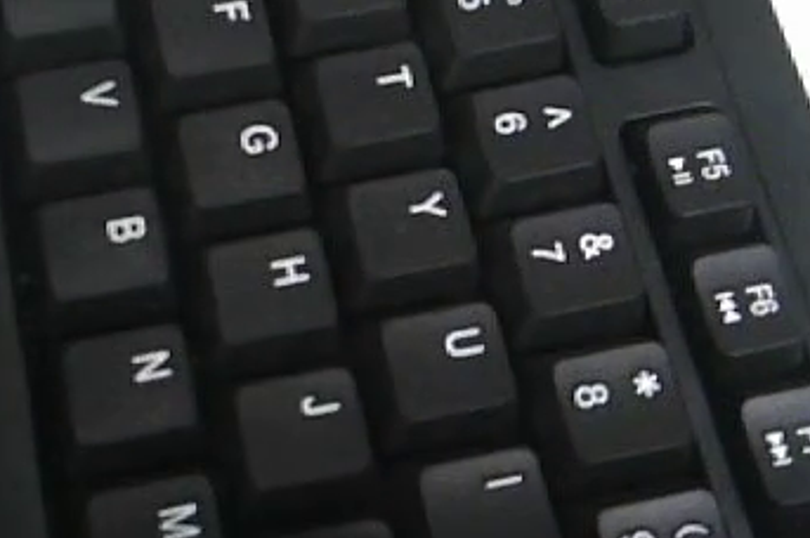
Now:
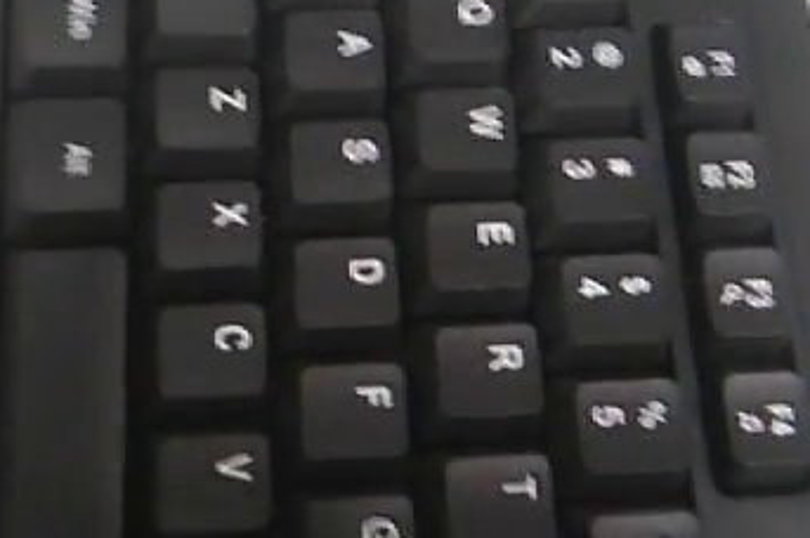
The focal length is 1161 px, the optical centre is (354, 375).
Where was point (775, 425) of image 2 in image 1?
out of view
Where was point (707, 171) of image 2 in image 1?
out of view
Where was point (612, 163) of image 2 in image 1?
out of view
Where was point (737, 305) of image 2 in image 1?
out of view
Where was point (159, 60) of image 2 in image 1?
out of view
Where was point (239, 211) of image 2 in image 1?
out of view
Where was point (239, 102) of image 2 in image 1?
out of view
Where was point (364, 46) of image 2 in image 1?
out of view
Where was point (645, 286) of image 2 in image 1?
out of view
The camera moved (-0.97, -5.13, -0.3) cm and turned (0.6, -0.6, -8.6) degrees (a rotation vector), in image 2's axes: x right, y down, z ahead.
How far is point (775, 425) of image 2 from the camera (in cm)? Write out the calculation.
Same point in image 1: out of view, so can't triangulate
Depth by eye: about 15.9 cm
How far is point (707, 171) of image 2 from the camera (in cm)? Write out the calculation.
Same point in image 1: out of view, so can't triangulate
Depth by eye: about 17.1 cm
